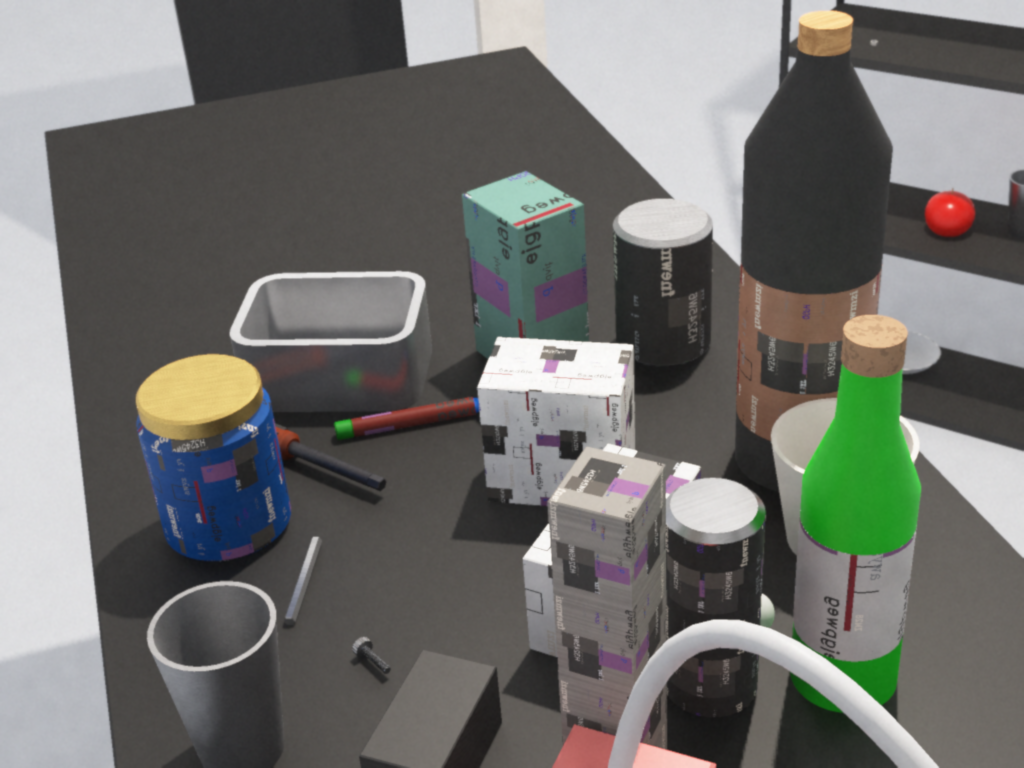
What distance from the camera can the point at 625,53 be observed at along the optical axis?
4006 millimetres

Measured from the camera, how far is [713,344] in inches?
43.52

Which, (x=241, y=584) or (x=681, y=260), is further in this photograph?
(x=681, y=260)

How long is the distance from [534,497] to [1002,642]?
1.010 ft

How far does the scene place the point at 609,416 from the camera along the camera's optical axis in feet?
2.950

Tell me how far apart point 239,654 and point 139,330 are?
0.468 m

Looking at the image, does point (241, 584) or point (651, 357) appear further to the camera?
point (651, 357)

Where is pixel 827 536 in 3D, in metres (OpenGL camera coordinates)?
(0.162, -0.078, -0.723)

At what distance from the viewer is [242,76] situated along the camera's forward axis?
249.4 cm

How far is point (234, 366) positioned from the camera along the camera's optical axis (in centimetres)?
91.0

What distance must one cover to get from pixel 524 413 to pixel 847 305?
0.214 meters

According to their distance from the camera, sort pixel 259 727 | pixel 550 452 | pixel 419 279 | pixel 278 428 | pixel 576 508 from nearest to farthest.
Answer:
pixel 576 508 → pixel 259 727 → pixel 550 452 → pixel 278 428 → pixel 419 279

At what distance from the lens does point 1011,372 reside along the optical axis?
8.356ft

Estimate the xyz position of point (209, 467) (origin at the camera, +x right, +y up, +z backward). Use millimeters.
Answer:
(-188, -52, -877)

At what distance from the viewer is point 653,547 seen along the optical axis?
66.0 cm

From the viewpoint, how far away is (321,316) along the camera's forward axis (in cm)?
113.3

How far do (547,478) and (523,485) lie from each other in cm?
1.8
